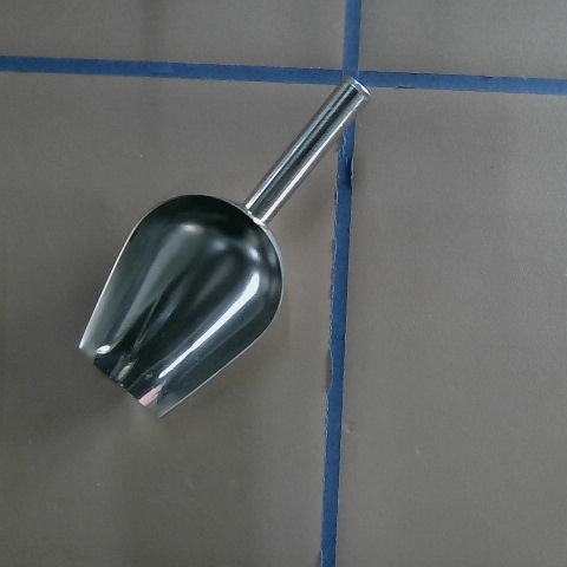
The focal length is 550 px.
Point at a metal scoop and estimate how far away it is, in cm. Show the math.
Pixel: (190, 294)
Edge pixels: (115, 381), (359, 84)
Size in the image = sqrt((359 - 115)^2 + (381 - 84)^2) = 384 px
True size: about 23.3 cm
Distance from the camera = focal length * true size / size in the image = 550 * 23.3 / 384 = 33.4 cm
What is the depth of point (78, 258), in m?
0.357
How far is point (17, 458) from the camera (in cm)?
36.1
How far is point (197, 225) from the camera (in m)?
0.322
